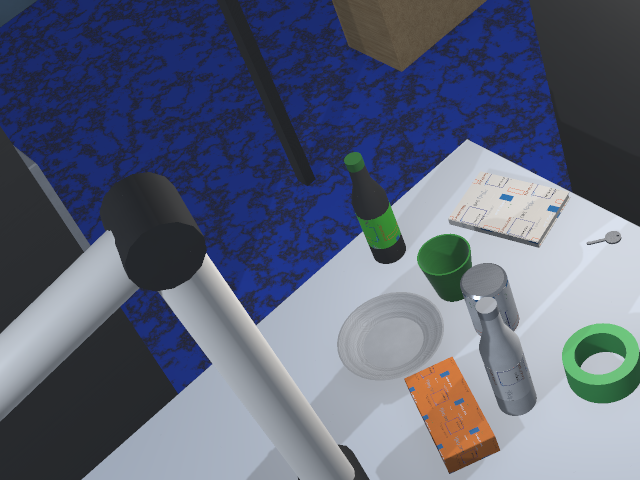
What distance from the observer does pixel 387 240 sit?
2.079 metres

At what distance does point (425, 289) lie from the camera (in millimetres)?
2055

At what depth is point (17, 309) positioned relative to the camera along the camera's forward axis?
2.575 meters

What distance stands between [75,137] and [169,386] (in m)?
1.314

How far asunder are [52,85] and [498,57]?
1.591m

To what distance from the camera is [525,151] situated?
331.4 cm

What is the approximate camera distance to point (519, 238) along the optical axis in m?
2.051

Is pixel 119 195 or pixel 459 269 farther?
pixel 459 269

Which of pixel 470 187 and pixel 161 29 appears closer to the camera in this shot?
pixel 470 187

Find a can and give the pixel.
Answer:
(489, 286)

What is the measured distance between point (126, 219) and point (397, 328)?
838mm

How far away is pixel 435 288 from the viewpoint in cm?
200.3

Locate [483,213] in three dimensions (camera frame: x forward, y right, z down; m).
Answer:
(2.111, 0.284, -0.046)

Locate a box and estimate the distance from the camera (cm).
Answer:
(452, 415), 181.8 cm

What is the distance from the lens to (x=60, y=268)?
2.601m

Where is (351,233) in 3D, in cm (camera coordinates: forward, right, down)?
(330.6, 8.6, -1.8)

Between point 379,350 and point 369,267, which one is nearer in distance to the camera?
point 379,350

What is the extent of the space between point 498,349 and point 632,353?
21.4cm

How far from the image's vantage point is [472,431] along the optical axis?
178.9 cm
